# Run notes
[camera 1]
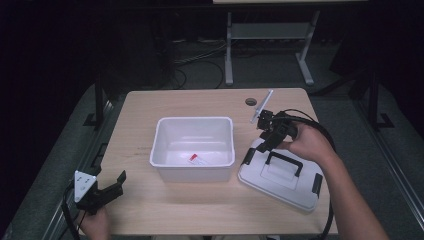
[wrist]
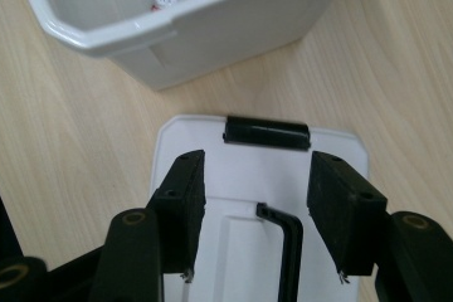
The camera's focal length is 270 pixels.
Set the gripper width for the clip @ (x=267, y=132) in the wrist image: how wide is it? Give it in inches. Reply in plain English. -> Somewhere near 0.8 inches.
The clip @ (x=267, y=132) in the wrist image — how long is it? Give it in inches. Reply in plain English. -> It's 2.7 inches long.
